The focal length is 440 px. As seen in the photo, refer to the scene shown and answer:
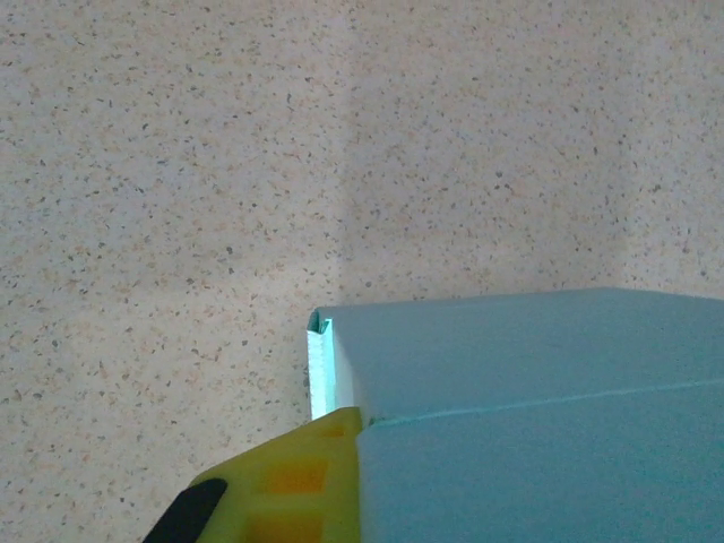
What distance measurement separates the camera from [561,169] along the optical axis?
28.3cm

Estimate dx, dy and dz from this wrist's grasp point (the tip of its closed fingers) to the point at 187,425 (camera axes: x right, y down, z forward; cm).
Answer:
(-9.0, 4.4, 12.8)

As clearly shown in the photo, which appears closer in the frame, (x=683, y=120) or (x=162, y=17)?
(x=162, y=17)

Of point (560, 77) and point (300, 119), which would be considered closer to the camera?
point (300, 119)

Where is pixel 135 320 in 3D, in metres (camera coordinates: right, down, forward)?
(-0.120, 0.026, 0.231)

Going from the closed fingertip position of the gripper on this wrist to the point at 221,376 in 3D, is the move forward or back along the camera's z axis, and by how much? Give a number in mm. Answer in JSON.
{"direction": "forward", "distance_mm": 136}

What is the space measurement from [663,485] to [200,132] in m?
0.267

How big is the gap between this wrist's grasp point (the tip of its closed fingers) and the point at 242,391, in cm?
15.2

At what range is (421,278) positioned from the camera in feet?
0.835

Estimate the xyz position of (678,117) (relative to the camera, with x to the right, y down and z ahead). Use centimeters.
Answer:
(22.1, -10.7, 30.4)

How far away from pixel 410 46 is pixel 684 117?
0.653 feet

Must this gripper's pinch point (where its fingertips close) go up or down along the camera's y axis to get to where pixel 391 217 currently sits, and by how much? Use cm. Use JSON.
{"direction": "up", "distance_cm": 6.6}

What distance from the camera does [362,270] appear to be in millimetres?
251

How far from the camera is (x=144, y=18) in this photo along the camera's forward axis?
274mm

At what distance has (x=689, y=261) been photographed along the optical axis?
0.278 m

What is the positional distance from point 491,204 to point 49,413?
266 millimetres

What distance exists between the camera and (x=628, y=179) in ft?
0.942

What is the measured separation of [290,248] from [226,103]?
0.327 feet

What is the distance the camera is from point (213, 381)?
228 millimetres

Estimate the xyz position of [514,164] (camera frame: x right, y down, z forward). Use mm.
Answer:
(97, -68, 280)

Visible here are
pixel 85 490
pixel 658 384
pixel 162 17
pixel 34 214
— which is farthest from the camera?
pixel 162 17

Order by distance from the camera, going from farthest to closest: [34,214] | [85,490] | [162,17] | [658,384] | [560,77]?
[560,77] > [162,17] > [34,214] > [85,490] > [658,384]

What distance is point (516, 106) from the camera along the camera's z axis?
291 mm

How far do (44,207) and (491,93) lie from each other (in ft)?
0.912

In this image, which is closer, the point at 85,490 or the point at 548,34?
the point at 85,490

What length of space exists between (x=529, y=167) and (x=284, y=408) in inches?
8.21

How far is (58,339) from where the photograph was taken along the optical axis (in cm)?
22.4
